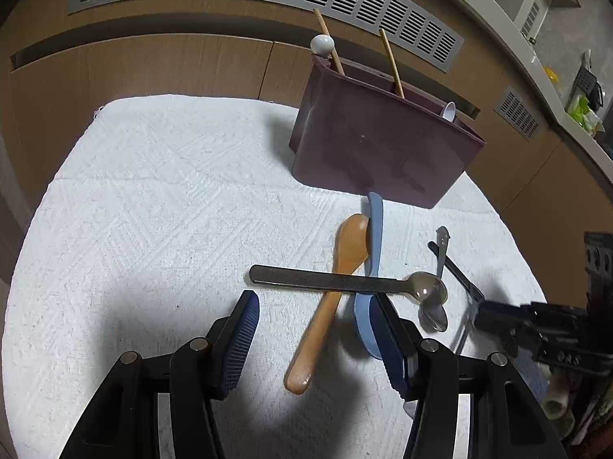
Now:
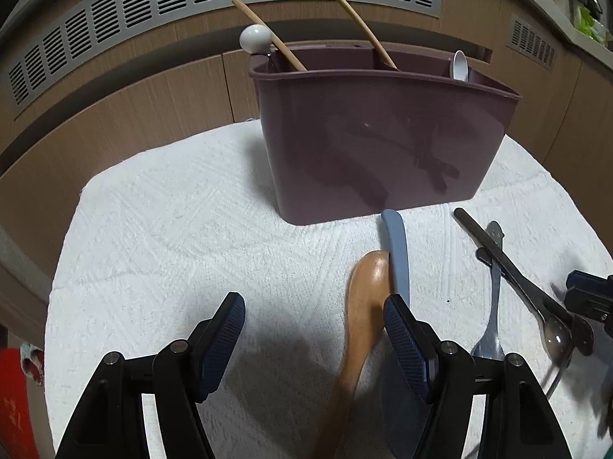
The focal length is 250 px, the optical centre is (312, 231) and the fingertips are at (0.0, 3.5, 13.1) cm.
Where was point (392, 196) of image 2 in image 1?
[375, 185]
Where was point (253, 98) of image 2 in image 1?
[283, 86]
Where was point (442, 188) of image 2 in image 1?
[410, 195]
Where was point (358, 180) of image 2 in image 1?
[352, 168]
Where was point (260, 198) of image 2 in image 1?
[277, 159]
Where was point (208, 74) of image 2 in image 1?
[255, 53]
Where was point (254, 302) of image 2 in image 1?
[267, 225]
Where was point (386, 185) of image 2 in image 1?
[373, 176]
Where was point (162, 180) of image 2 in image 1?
[191, 121]
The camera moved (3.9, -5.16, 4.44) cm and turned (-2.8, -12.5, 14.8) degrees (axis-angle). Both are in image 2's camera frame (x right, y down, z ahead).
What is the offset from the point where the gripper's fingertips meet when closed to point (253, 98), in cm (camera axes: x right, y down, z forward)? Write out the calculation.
In image 1: (283, 86)
Lens distortion: too large to triangulate
Estimated depth ≈ 25.7 cm
Right of the camera ≈ -6.9 cm
Down from the camera ≈ -15.6 cm
Offset = (right, down, depth) − fingertips = (-6.9, -15.6, 25.7) − (0.0, 3.5, 13.1) = (-6.9, -19.1, 12.6) cm
Would closing now pinch that exact spot? no
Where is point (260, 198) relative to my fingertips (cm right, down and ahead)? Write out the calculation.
In image 1: (277, 159)
Lens distortion: small
Without the rotation = (277, 159) rotated by (2.8, 12.5, -14.8) degrees = (312, 151)
Parallax in x = 312 − 260 = 52 px
Pixels from centre = 312 − 312 = 0 px
Depth = (focal length × move right − pixels from centre × move ahead) / parallax = (250 × 3.9 − 0 × 4.44) / 52 = (975 − 0) / 52 = 975 / 52 = 18.8 cm
Right of the camera = (x − centre x) × depth / focal length = (260 − 312) × 18.8 / 250 = -3.9 cm
Down from the camera = (y − centre y) × depth / focal length = (198 − 231) × 18.8 / 250 = -2.5 cm
Offset = (right, down, depth) − fingertips = (-3.9, -2.5, 18.8) − (0.0, 3.5, 13.1) = (-3.9, -6.0, 5.7) cm
Would closing now pinch that exact spot? no
